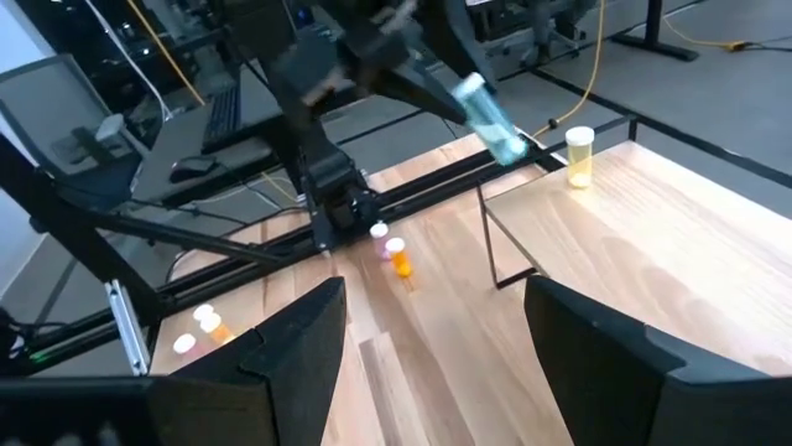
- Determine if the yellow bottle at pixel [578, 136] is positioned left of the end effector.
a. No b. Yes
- a.
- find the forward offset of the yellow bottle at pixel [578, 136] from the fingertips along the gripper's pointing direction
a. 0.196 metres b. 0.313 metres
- b.
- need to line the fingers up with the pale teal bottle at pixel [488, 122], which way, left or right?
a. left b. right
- b.
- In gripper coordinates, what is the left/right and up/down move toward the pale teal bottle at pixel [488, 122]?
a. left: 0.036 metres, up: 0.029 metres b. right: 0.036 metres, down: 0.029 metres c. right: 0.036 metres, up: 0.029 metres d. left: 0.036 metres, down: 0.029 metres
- c.
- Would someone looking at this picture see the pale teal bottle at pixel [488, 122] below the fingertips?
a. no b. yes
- a.
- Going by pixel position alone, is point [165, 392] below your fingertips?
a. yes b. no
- a.
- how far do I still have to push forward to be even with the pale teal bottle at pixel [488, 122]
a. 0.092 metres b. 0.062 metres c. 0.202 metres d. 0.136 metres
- d.
